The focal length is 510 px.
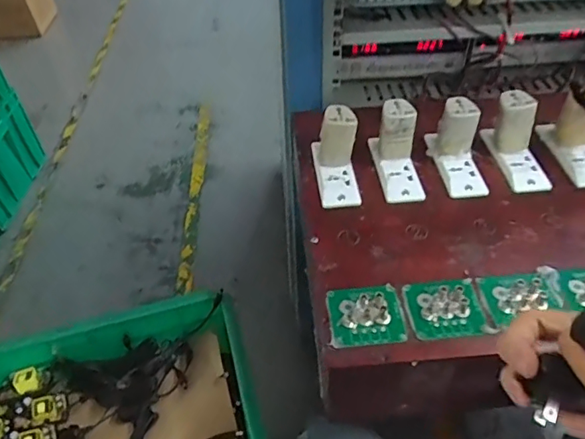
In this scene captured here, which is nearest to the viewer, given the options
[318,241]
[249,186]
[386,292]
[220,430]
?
[386,292]

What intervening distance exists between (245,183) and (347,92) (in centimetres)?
99.9

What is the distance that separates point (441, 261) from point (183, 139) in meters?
1.68

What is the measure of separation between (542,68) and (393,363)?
0.62 meters

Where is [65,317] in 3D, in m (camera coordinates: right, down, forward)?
(-0.631, 0.274, 1.420)

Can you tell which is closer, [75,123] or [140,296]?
[140,296]

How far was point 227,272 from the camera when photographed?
1.52 meters

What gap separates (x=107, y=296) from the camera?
1.47 m

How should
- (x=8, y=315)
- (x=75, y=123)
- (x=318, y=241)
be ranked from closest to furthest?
(x=318, y=241), (x=8, y=315), (x=75, y=123)

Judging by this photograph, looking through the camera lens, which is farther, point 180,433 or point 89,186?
point 89,186

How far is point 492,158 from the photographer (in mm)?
639

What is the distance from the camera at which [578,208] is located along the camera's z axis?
0.56 m

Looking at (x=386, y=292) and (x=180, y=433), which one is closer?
(x=386, y=292)

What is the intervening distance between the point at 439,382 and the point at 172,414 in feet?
1.23

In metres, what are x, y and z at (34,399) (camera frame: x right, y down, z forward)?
(-0.348, 0.242, 0.688)

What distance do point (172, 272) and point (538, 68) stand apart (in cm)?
109.9

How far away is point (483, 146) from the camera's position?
657 mm

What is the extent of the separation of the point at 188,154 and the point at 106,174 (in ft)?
0.99

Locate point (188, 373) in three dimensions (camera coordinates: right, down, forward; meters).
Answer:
(-0.148, 0.218, 0.726)

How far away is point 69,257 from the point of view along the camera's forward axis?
154.3cm

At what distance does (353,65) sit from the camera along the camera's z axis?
0.83 m

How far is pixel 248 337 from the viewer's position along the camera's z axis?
1510 millimetres

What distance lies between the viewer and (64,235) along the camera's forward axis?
5.232ft
